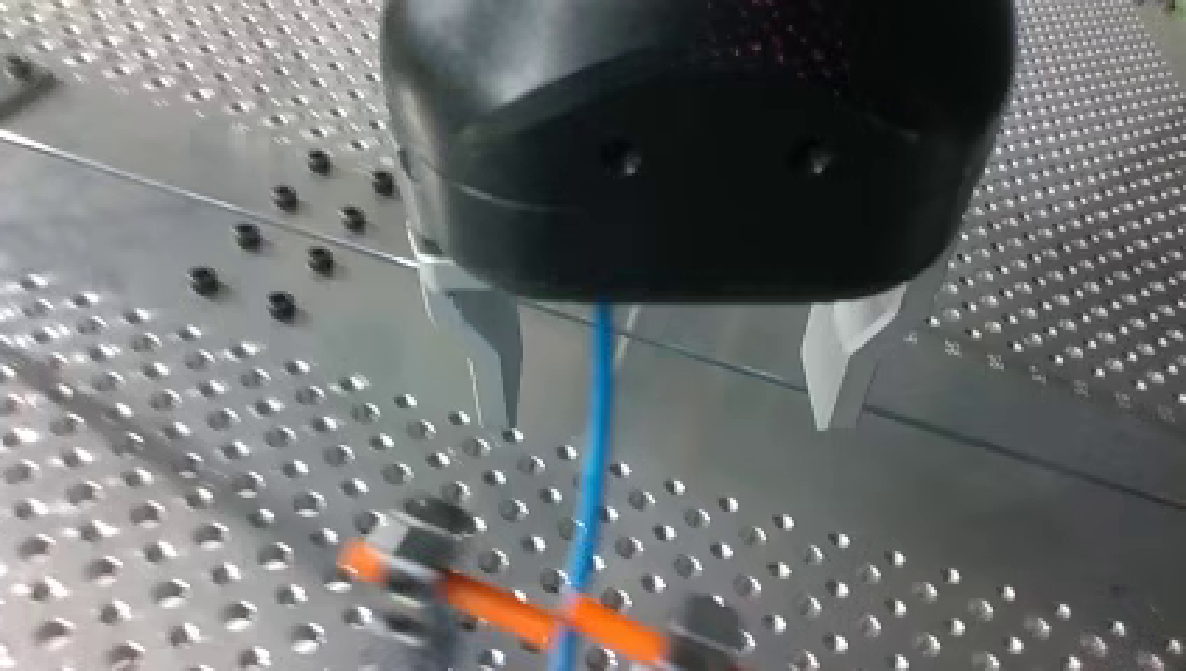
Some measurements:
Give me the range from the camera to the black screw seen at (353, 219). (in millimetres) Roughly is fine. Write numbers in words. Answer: Three hundred fifty-seven millimetres
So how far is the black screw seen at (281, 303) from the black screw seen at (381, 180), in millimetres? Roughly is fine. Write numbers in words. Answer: Ninety-one millimetres
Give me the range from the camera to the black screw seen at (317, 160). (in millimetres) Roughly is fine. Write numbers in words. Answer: Three hundred seventy-nine millimetres
